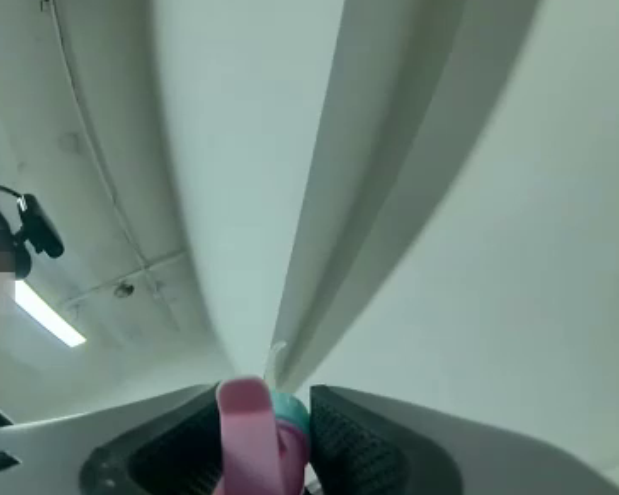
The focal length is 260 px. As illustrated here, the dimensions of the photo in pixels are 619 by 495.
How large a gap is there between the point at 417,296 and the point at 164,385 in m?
3.57

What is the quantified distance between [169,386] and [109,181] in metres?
2.72

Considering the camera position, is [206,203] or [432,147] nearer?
[432,147]

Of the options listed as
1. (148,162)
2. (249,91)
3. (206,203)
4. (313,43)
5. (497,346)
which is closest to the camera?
(313,43)

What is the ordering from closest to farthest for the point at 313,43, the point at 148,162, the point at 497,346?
the point at 313,43
the point at 497,346
the point at 148,162

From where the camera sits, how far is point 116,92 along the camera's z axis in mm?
1251

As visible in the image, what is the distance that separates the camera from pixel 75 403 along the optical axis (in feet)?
7.24

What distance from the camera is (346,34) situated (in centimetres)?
28.0

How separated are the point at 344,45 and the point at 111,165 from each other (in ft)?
6.53

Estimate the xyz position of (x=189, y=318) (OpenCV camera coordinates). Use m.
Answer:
(-1.744, 1.051, 3.376)

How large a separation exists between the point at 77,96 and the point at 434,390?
7.364 feet

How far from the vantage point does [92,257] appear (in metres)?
2.00

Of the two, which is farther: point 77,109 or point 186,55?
point 77,109

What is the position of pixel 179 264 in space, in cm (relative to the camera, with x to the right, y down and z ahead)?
(-144.6, 18.1, 260.1)

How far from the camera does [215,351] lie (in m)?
3.29

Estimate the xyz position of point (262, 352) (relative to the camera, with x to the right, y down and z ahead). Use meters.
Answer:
(-0.215, 0.507, 1.144)

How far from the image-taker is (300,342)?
1.17 metres

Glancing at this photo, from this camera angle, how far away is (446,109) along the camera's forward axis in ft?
1.24

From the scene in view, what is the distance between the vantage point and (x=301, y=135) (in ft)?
1.33

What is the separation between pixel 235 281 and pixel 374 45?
1001 millimetres

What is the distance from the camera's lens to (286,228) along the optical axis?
0.55 metres

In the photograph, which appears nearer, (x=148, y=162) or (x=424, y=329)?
(x=424, y=329)

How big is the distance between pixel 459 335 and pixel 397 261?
0.21 meters
